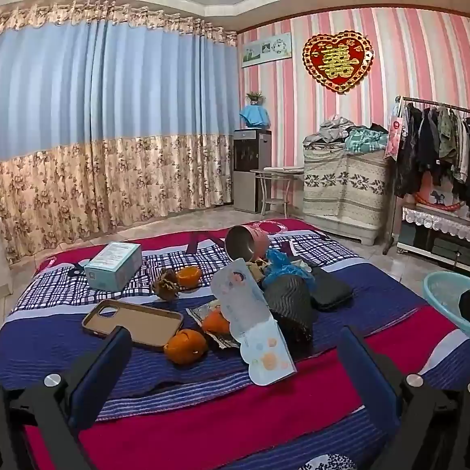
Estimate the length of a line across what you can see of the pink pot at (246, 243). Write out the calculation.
Real span ≈ 9.4 cm
Opposite edges: (224, 243), (270, 243)
Span in pixels = 270 − 224 = 46 px
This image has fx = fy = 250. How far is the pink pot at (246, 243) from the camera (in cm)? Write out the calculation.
Distance = focal length × real span ÷ span in pixels = 250 × 9.4 ÷ 46 = 51.1 cm
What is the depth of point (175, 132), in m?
2.51
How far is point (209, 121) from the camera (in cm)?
271.6
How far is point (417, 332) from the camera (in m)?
0.28
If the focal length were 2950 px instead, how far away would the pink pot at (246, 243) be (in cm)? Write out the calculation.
Distance = focal length × real span ÷ span in pixels = 2950 × 9.4 ÷ 46 = 602.8 cm
